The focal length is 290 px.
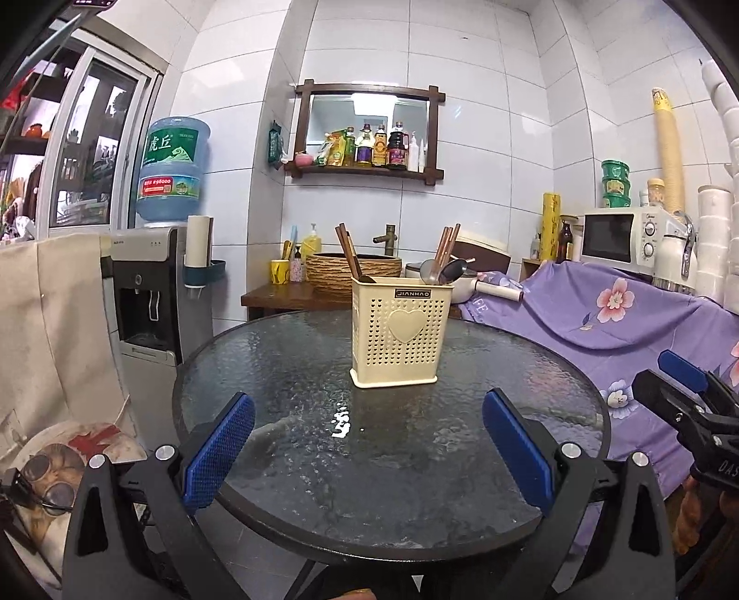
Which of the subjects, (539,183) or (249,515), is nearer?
(249,515)

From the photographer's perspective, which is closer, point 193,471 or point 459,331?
point 193,471

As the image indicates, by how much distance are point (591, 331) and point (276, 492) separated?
38.11 inches

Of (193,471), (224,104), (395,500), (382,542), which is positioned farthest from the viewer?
(224,104)

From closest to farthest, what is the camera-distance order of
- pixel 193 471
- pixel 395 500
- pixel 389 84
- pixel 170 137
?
1. pixel 193 471
2. pixel 395 500
3. pixel 170 137
4. pixel 389 84

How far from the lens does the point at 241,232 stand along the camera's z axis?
991 millimetres

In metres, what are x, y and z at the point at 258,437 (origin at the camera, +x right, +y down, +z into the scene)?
(-0.125, 0.154, 0.275)

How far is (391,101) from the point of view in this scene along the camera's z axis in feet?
4.094

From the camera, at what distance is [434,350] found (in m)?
0.425

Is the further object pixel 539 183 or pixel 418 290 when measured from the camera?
pixel 539 183

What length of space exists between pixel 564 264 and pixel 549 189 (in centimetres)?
59.8

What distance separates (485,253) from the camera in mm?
1158

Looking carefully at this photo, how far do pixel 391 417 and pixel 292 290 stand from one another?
0.883m

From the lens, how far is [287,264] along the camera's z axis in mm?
1264

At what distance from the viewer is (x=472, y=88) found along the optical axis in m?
1.204

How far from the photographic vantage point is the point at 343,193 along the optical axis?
53.29 inches

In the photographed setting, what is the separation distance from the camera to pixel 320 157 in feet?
4.017

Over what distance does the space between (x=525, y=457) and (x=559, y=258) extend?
132.9 centimetres

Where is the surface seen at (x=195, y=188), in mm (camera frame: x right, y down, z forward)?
(-637, -417, 843)

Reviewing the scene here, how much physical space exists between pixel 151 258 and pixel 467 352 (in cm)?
96.0

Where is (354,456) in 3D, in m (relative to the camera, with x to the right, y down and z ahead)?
(-0.015, 0.162, 0.264)

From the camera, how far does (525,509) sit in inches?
7.03

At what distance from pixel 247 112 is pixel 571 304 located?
4.817 ft
